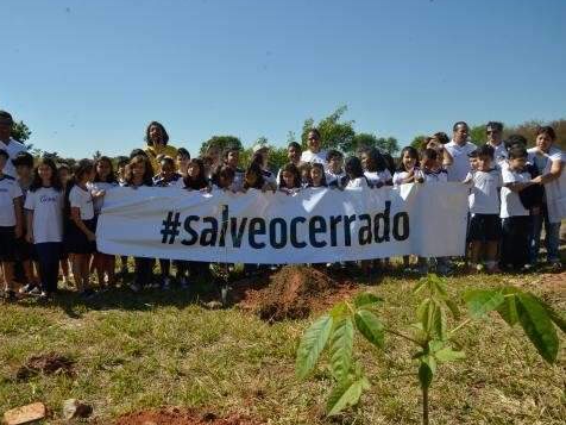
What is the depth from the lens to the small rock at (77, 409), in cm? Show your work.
Edges: (62, 409), (92, 409)
Actual size parallel to the image plane ≈ 20.6 cm
Size in the image = 92 − 62 = 30 px
Focal length ≈ 520 px
Depth = focal length × actual size ÷ size in the image = 520 × 20.6 ÷ 30 = 357.1 cm
